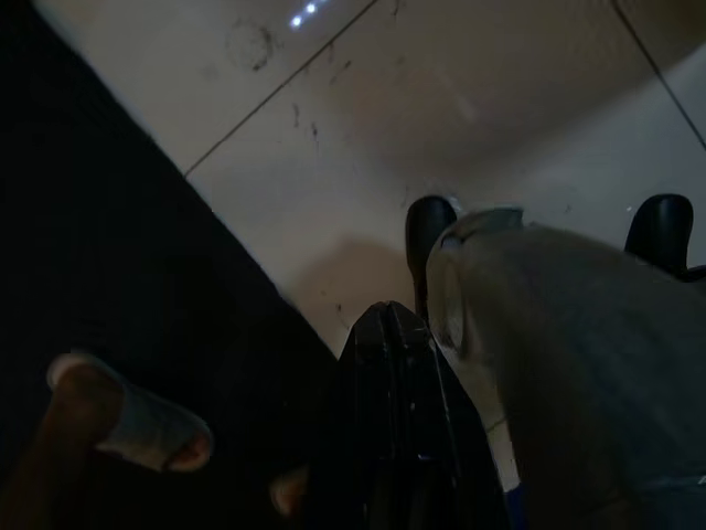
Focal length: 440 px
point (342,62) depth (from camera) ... 0.548 m
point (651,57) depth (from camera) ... 0.518 m
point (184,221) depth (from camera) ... 0.590 m
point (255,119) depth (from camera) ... 0.567 m
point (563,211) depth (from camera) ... 0.568 m
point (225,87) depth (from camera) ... 0.558 m
